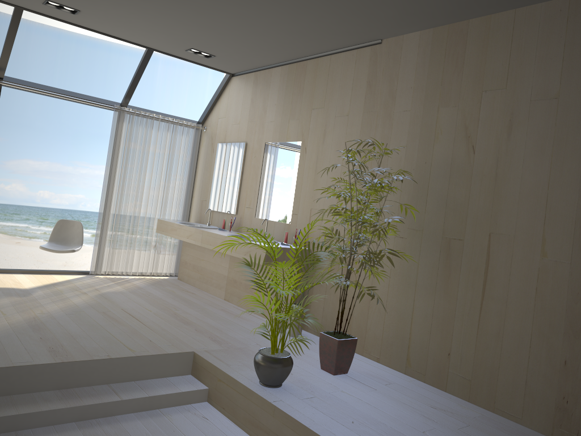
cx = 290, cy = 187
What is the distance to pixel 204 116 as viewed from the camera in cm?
686

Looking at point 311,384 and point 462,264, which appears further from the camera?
point 462,264

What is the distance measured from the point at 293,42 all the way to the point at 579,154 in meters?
2.81

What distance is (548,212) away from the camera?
10.5ft

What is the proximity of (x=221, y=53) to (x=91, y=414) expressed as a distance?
3.89m

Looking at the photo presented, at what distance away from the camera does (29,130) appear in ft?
48.6

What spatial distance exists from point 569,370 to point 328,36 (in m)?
3.24

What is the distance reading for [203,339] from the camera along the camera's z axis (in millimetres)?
4066

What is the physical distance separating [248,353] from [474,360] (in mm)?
1644

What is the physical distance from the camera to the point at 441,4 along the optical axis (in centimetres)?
364

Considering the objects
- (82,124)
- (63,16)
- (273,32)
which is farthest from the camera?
(82,124)

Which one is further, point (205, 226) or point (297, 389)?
point (205, 226)

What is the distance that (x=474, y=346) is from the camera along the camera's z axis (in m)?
3.46

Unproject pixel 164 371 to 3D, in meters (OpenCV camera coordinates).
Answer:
(-0.90, 1.31, 3.59)

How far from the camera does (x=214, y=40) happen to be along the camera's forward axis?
520 cm

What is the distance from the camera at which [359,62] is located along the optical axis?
4703mm

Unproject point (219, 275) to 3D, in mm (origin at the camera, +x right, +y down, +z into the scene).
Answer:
(-826, 1020, 5875)

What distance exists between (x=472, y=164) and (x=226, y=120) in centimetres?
364

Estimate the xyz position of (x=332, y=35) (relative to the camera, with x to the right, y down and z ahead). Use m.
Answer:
(0.38, -1.39, 4.57)

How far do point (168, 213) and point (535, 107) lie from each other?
15.5 feet

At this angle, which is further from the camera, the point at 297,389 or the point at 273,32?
the point at 273,32

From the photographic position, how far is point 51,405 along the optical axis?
9.58 ft

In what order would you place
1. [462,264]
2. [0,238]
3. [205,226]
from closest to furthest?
[462,264] < [205,226] < [0,238]
